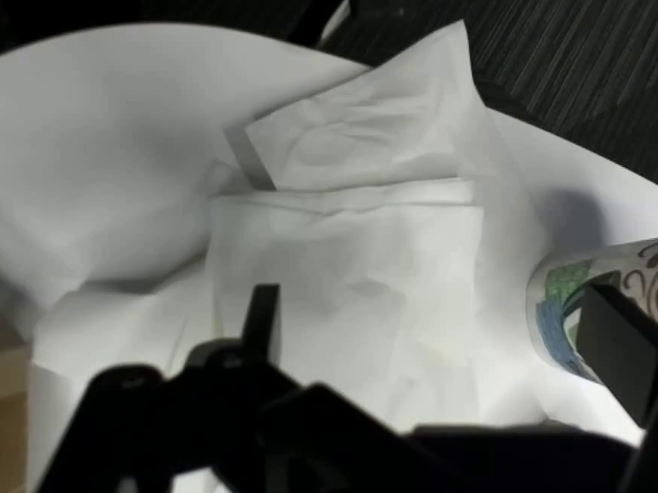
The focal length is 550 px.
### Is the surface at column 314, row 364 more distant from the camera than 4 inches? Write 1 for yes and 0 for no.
1

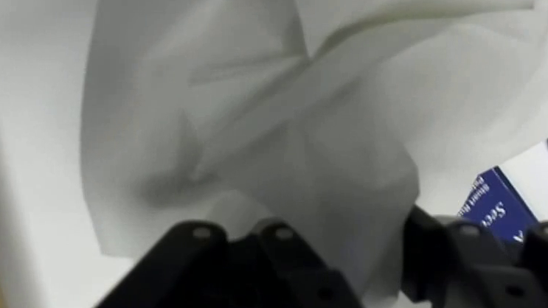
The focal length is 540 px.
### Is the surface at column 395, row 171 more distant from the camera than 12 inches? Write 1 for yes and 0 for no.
0

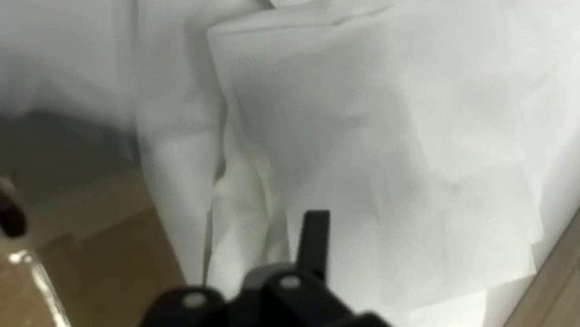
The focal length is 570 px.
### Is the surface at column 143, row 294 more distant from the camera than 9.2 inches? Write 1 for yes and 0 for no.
0

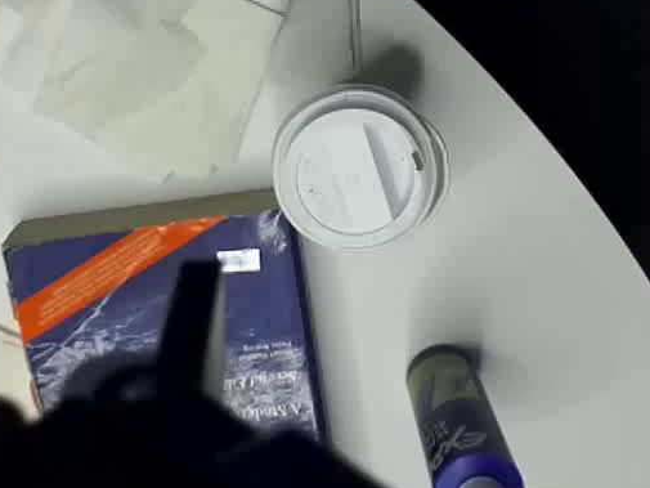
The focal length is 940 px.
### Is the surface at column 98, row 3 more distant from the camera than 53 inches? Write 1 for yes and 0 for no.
0

